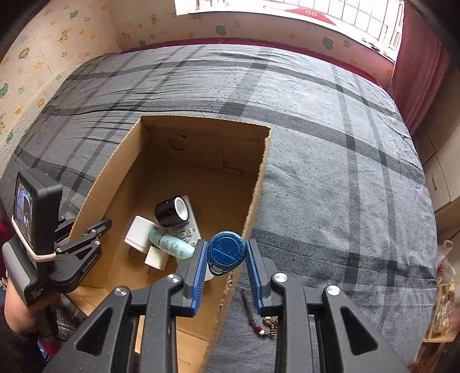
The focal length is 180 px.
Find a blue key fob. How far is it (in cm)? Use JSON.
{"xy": [226, 252], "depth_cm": 11.7}
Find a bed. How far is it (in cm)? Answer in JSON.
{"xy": [330, 137], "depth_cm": 35.6}
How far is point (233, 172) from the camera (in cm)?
31.6
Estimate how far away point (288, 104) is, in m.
0.413
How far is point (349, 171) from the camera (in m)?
0.316
